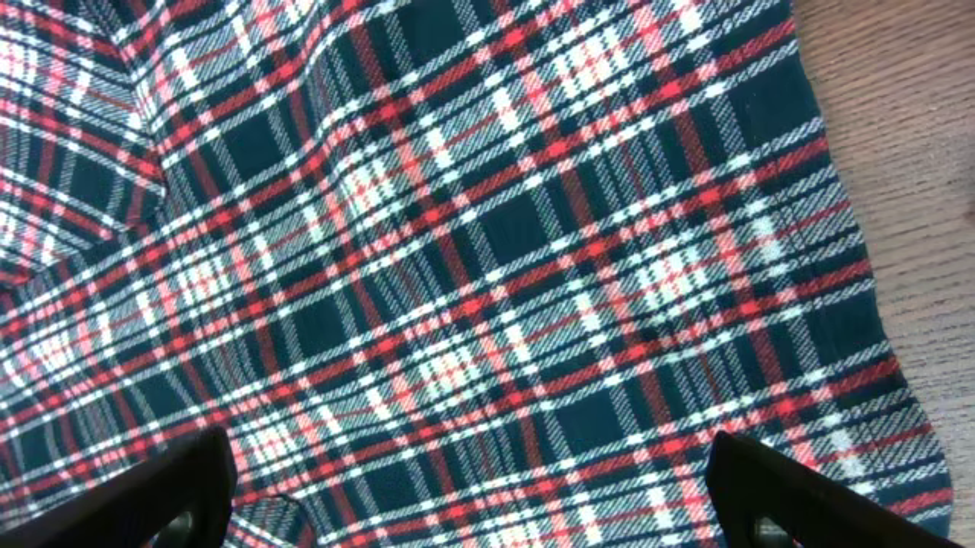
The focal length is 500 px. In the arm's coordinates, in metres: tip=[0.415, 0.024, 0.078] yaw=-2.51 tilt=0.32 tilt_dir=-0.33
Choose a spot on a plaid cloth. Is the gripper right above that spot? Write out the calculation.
Plaid cloth: pixel (437, 238)
Spot straight below the gripper: (529, 330)
Gap right in the picture ≈ -0.034 m
Gap up in the picture ≈ 0.033 m
Picture right, in the arm's axes = (cos(yaw), sin(yaw)) = (cos(-2.51), sin(-2.51)) = (-0.807, -0.590)
Picture up, in the arm's axes = (-sin(yaw), cos(yaw)) = (0.590, -0.807)
Move = gap right × picture right + gap up × picture up = -0.034 × (-0.807, -0.590) + 0.033 × (0.590, -0.807) = (0.047, -0.007) m
Goal = tip + move = (0.415, 0.024) + (0.047, -0.007) = (0.462, 0.017) m
Distance to move = √(0.047² + (-0.007)²) = 0.048 m
Lined up (within 0.02 m)? 0.048 ≥ 0.02, so no
